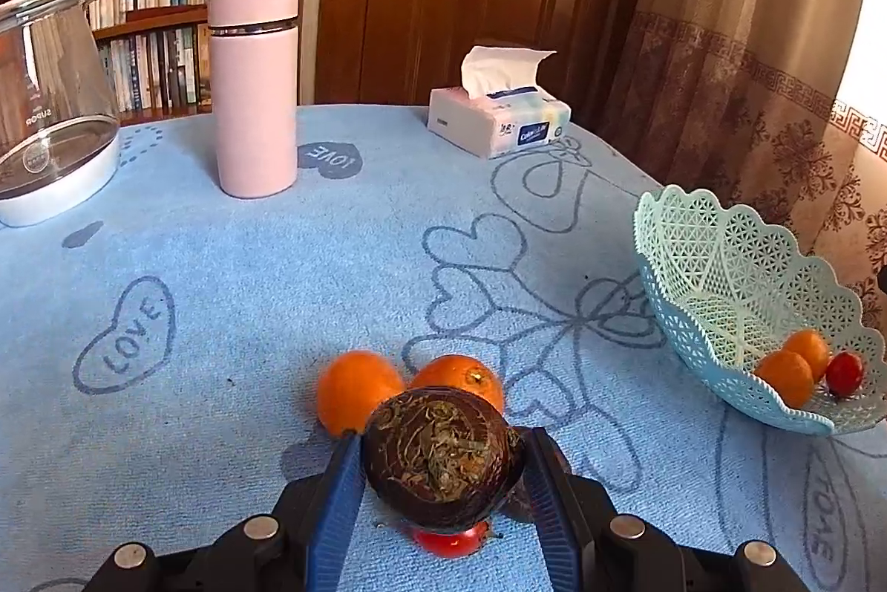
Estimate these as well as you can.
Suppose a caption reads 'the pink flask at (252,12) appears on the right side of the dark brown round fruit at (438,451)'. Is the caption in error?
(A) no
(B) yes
B
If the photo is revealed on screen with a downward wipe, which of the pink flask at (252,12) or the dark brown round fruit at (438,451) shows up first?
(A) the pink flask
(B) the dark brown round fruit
A
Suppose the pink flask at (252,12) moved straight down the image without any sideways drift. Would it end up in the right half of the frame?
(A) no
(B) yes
A
